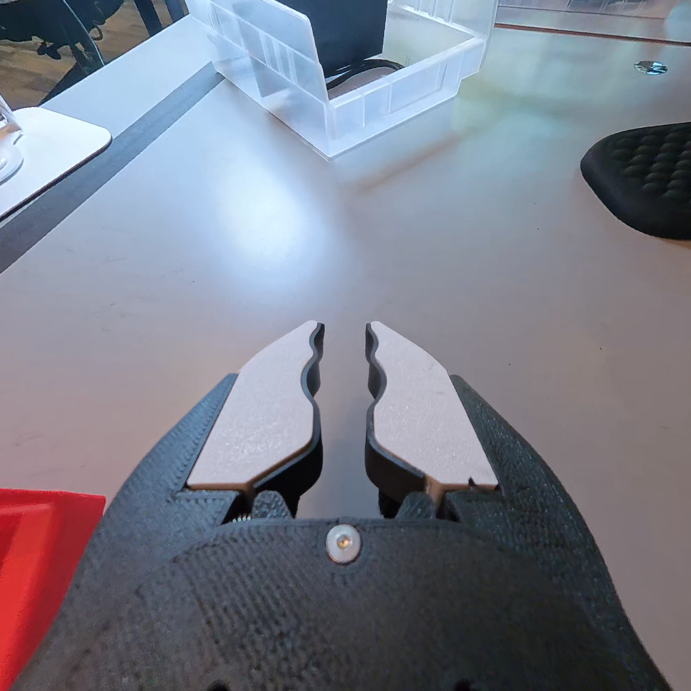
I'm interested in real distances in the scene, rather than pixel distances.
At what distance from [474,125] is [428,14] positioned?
13.8 centimetres

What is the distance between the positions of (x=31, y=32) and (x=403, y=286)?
2442 mm

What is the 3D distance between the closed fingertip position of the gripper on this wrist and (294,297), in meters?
0.089

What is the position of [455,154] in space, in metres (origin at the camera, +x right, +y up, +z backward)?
(0.110, 0.192, -0.292)

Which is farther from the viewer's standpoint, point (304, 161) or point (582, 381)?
point (304, 161)

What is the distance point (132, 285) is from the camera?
23.1 centimetres

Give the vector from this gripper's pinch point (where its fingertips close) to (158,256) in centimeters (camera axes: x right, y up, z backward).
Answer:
(-15.7, 6.6, -9.9)

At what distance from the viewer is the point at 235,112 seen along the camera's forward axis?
345mm

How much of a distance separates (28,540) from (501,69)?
58.6 cm

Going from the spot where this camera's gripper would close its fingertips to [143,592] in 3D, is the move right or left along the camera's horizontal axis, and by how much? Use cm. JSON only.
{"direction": "left", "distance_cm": 3.0}

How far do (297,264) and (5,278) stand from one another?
240 mm

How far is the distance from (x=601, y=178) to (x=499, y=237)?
0.112 m

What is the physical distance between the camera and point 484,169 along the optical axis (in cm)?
28.0

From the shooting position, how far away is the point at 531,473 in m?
0.066

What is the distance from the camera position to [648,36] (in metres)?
0.390

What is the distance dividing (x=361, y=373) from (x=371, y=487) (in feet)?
0.222

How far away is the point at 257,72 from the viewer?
301mm

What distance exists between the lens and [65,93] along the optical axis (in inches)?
15.00

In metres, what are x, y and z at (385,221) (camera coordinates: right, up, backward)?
(0.035, 0.108, -0.254)

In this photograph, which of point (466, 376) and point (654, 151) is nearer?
point (466, 376)

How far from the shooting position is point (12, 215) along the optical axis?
274 mm

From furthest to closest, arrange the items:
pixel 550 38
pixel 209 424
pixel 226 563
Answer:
pixel 550 38
pixel 209 424
pixel 226 563

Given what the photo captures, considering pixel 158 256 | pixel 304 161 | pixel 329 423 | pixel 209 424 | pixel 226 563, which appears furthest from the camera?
pixel 304 161

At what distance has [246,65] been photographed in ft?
1.020

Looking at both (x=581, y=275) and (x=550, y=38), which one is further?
(x=550, y=38)

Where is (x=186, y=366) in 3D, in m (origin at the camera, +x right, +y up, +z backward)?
(-0.108, -0.014, -0.198)

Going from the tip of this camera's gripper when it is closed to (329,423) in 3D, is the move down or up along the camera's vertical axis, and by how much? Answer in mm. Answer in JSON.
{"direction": "down", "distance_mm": 57}
